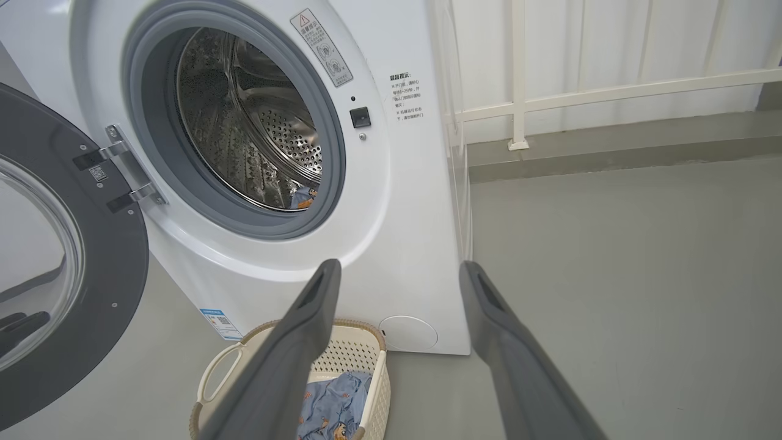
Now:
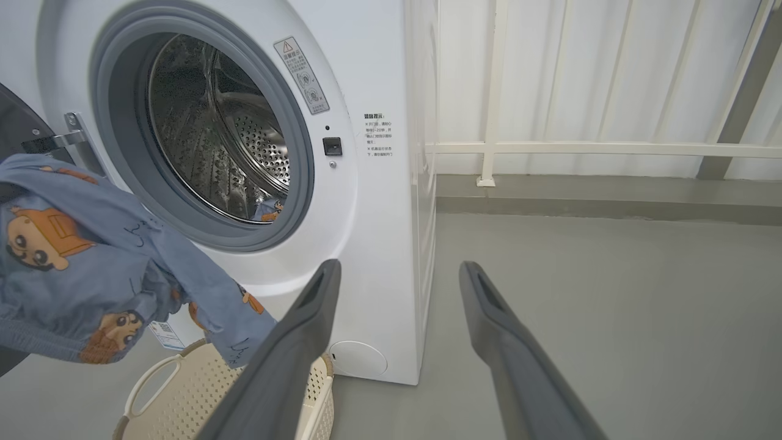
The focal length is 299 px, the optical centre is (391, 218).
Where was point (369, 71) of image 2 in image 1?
[389, 29]
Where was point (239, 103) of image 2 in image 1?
[262, 98]
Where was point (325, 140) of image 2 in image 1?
[352, 112]
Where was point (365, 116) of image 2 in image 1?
[391, 78]
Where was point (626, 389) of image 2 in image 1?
[698, 341]
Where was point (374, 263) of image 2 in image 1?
[416, 233]
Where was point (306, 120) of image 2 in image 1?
[331, 94]
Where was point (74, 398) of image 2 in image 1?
[151, 392]
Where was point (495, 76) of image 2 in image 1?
[517, 29]
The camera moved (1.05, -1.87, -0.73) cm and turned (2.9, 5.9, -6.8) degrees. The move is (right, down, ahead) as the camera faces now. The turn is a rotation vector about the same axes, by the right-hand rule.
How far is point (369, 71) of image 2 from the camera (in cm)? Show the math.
Match in image 1: (389, 29)
Lens distortion: small
With the camera's turn undone = (389, 29) rotated by (-2.9, -5.9, 6.8) degrees = (380, 48)
Shift in y = 48 - 71 = -23 px
Pixels from centre = 48 - 218 = -170 px
Depth = (focal length * move down - pixels from centre * move ahead) / shift = (299 * (-1.87) - (-170) * (-0.73)) / (-23) = (-559.13 - 124.1) / (-23) = -683.23 / (-23) = 29.7 cm
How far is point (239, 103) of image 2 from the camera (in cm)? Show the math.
Match in image 1: (262, 98)
Lens distortion: small
With the camera's turn undone = (262, 98) rotated by (-2.9, -5.9, 6.8) degrees = (242, 93)
Shift in y = 93 - 103 = -10 px
Pixels from centre = 93 - 218 = -125 px
Depth = (focal length * move down - pixels from centre * move ahead) / shift = (299 * (-1.87) - (-125) * (-0.73)) / (-10) = (-559.13 - 91.25) / (-10) = -650.38 / (-10) = 65.0 cm
